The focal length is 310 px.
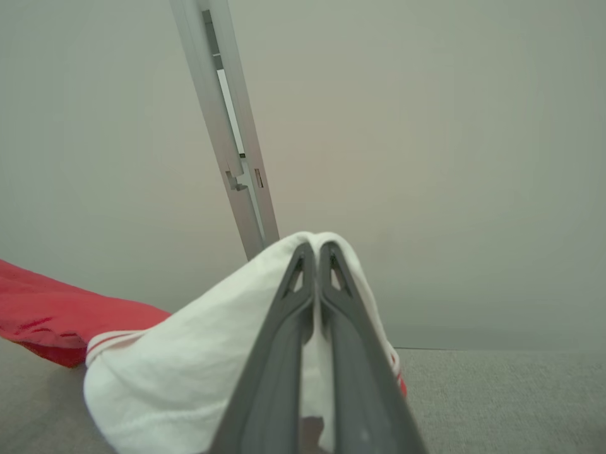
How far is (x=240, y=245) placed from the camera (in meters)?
0.620

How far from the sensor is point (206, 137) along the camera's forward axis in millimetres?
530

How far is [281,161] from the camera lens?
0.524 meters

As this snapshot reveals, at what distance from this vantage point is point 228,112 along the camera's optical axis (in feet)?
1.657

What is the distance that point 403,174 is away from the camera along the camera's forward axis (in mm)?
496

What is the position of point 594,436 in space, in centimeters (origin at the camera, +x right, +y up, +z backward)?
(22.5, -16.2, -22.4)

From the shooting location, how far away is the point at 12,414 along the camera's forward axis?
308 millimetres

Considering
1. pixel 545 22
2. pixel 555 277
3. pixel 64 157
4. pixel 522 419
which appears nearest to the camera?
pixel 522 419

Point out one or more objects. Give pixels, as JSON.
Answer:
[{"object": "white sleeve", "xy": [185, 352]}]

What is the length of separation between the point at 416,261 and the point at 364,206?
142mm

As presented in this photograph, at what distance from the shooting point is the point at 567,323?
559mm

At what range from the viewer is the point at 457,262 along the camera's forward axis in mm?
546

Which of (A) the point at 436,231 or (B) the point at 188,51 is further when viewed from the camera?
(A) the point at 436,231

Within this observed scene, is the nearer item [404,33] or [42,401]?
[42,401]

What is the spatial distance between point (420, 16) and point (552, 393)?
1.468ft

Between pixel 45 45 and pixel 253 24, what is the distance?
0.375m

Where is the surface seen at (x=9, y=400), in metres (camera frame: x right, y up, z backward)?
(-0.324, -0.192, -0.325)

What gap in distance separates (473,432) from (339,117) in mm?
413
